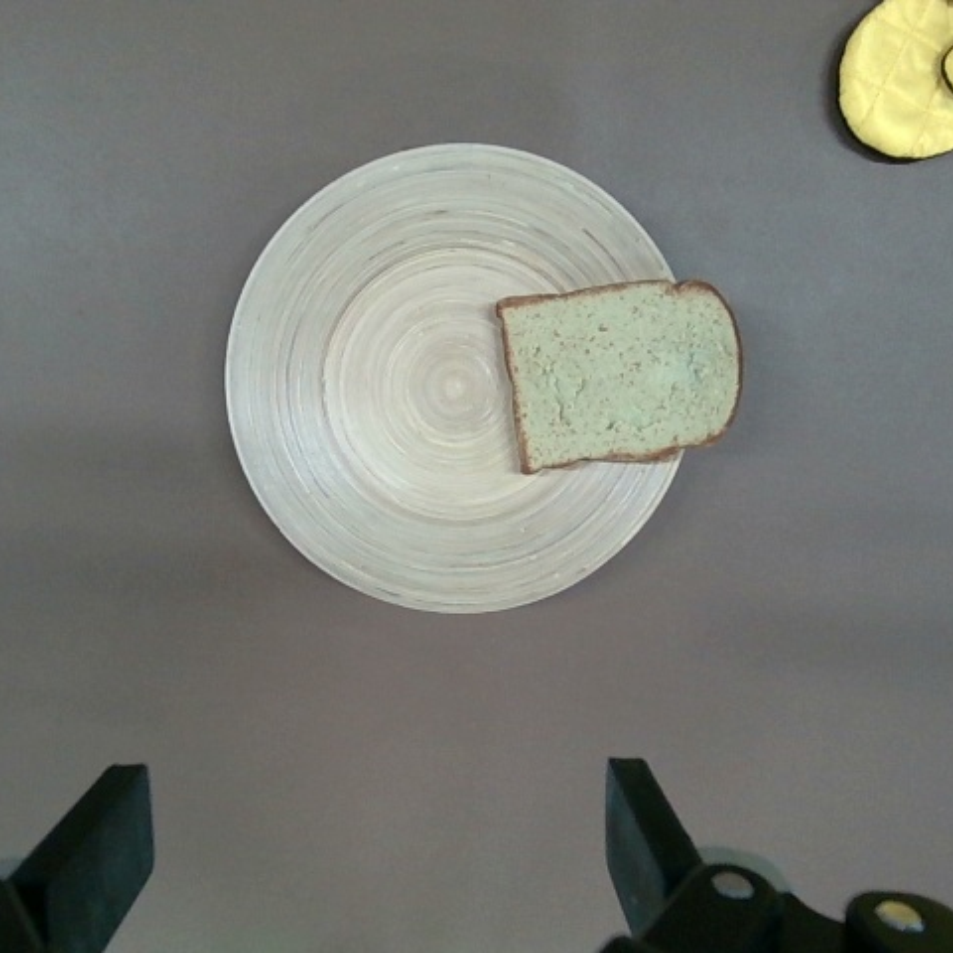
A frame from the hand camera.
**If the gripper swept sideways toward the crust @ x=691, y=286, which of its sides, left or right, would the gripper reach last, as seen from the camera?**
Right.

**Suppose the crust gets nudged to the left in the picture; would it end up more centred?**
Yes.

